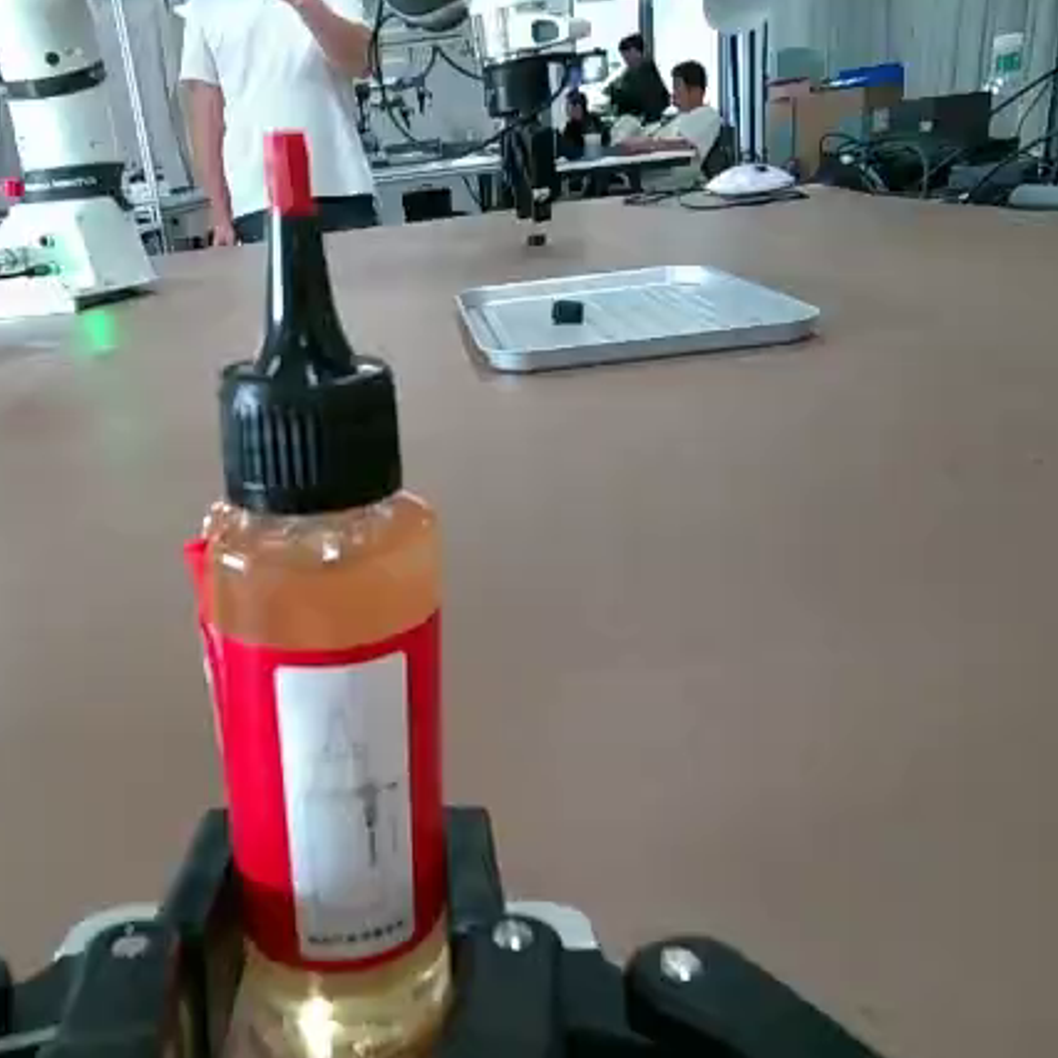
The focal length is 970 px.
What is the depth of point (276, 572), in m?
0.112
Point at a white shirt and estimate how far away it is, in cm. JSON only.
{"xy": [249, 45], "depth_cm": 230.9}
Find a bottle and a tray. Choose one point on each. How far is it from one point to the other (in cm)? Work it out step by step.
Bottle: at (316, 560), depth ≈ 11.2 cm
Tray: at (681, 306), depth ≈ 66.1 cm
Difference in the image plane ≈ 24.7 cm
Depth difference = 66.1 - 11.2 = 54.9 cm
Total distance = sqrt(difference in the image plane^2 + depth difference^2) = sqrt(24.7^2 + 54.9^2) = 60.2 cm
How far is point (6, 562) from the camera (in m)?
0.357
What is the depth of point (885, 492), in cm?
32.5
